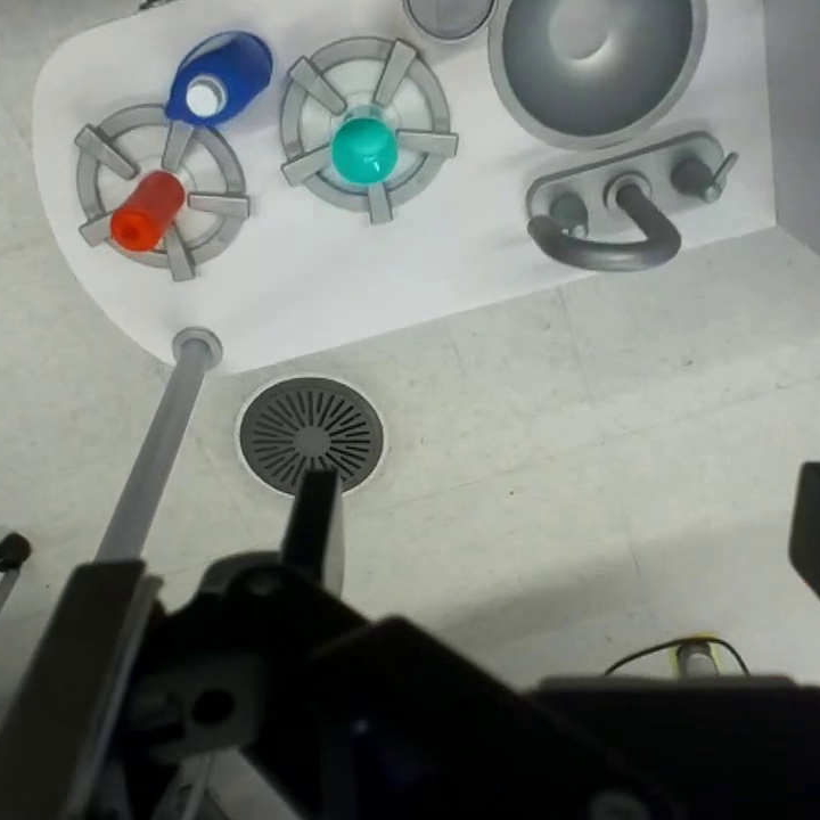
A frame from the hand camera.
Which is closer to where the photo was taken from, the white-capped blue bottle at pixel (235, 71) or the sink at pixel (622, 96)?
white-capped blue bottle

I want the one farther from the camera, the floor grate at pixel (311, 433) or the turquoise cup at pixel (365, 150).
floor grate

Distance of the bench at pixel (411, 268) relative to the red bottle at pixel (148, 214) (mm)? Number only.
222

